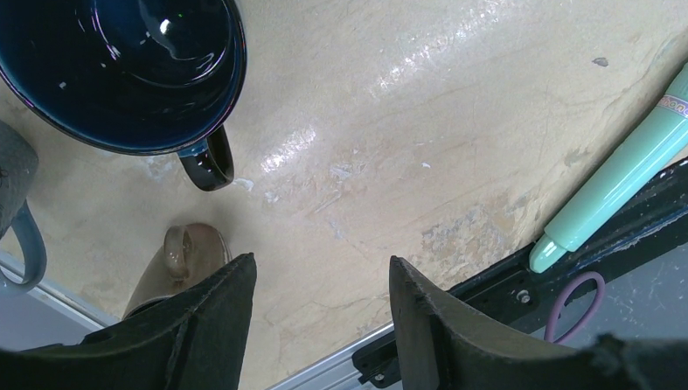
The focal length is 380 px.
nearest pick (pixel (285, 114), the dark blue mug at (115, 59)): the dark blue mug at (115, 59)
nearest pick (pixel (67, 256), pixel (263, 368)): pixel (67, 256)
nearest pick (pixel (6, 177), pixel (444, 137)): pixel (6, 177)
